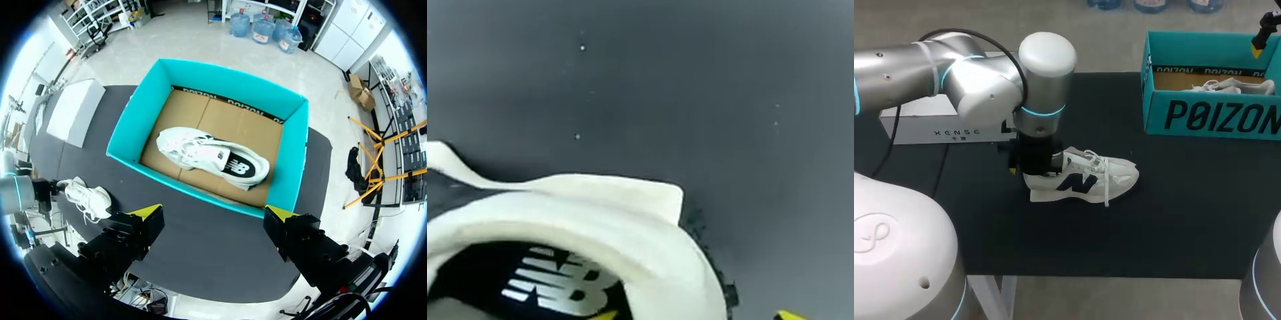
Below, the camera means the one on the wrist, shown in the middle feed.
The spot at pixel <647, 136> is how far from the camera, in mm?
approximately 166 millimeters
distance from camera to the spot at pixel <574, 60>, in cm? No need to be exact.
approximately 17 centimeters
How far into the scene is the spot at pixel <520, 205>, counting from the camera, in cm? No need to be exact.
approximately 10 centimeters
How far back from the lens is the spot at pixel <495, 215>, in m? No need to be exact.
approximately 0.09 meters
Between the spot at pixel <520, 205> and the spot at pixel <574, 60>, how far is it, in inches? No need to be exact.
approximately 4 inches
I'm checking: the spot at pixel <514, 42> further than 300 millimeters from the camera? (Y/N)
N
